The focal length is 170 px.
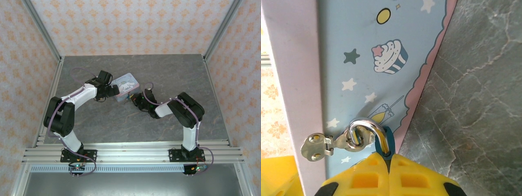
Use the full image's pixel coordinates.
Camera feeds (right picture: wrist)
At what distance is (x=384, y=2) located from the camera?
2.52 inches

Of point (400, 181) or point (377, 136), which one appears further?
point (377, 136)

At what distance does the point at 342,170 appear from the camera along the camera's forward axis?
0.117 metres

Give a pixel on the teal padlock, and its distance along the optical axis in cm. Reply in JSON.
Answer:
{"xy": [391, 145], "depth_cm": 9.9}

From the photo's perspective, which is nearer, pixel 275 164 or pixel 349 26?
pixel 349 26

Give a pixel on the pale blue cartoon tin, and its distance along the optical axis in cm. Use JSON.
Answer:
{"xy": [363, 52], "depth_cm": 7.2}

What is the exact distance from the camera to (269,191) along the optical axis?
0.399 ft

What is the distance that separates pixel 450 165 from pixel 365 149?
0.053 metres

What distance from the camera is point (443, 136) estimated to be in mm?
96

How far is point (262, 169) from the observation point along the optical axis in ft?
0.421

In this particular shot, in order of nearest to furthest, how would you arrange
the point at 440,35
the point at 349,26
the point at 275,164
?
the point at 349,26 → the point at 440,35 → the point at 275,164

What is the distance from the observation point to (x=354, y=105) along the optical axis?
3.44 inches

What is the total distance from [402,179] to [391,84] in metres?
0.046

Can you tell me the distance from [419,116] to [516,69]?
0.208 ft

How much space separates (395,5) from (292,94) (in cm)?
5.4

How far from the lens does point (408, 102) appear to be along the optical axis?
10.7 cm

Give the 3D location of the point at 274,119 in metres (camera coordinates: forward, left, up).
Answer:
(0.591, 0.409, -0.075)

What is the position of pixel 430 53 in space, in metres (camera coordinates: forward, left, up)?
(0.089, -0.020, 0.023)

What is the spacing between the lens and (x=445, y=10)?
0.077 meters
